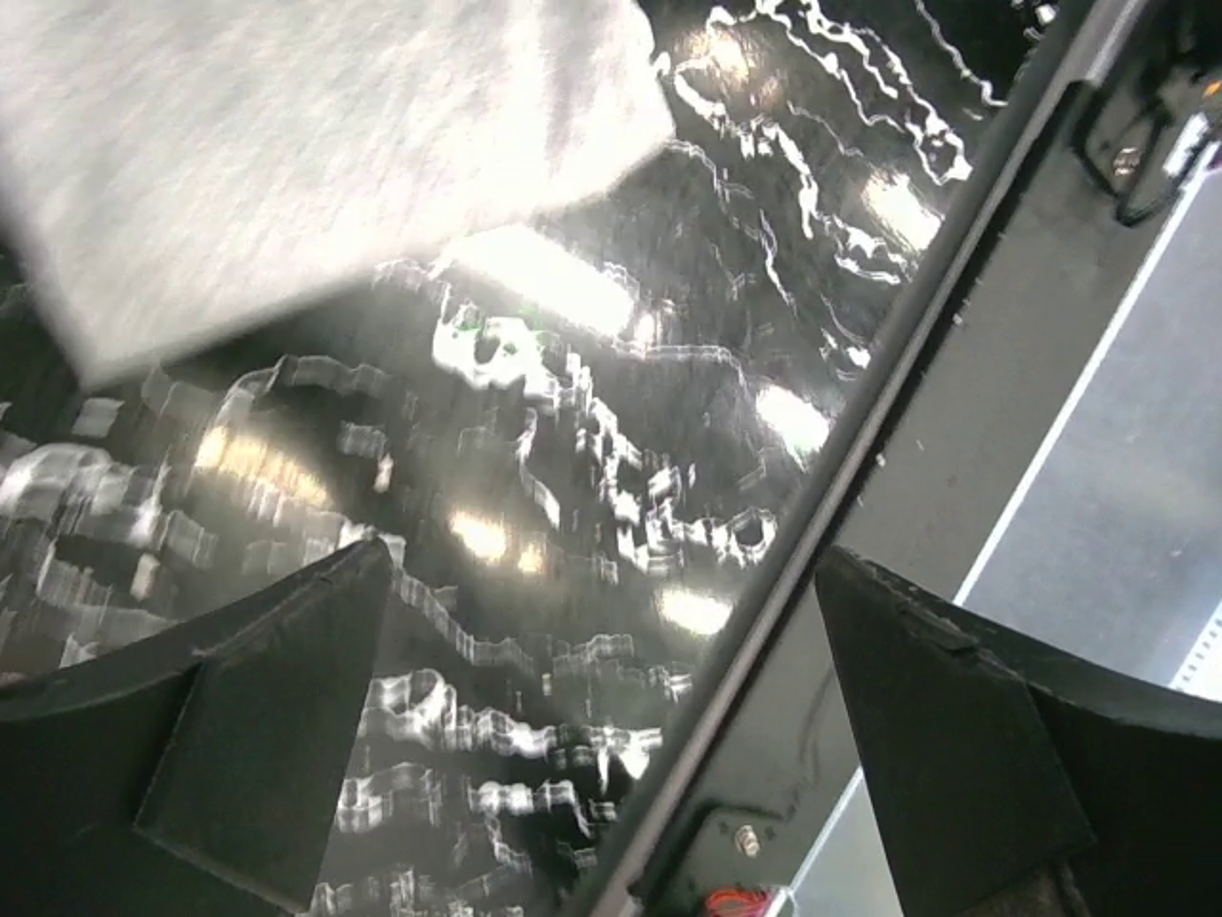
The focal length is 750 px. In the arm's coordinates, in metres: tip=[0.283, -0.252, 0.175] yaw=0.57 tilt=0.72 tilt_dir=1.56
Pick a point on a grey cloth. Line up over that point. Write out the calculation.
Grey cloth: at (218, 161)
Where the gripper would land: (426, 406)
Error right in the picture ≈ -0.063 m
Error up in the picture ≈ 0.085 m
Picture right, in the arm's axes = (cos(yaw), sin(yaw)) = (cos(0.57), sin(0.57)) = (0.842, 0.540)
Picture up, in the arm's axes = (-sin(yaw), cos(yaw)) = (-0.540, 0.842)
Move = error right × picture right + error up × picture up = -0.063 × (0.842, 0.540) + 0.085 × (-0.540, 0.842) = (-0.099, 0.038) m
Goal = tip + move = (0.283, -0.252) + (-0.099, 0.038) = (0.184, -0.214) m
Length of the move = √((-0.099)² + 0.038²) = 0.106 m
Lined up before moving (within 0.02 m)? 0.106 ≥ 0.02, so no
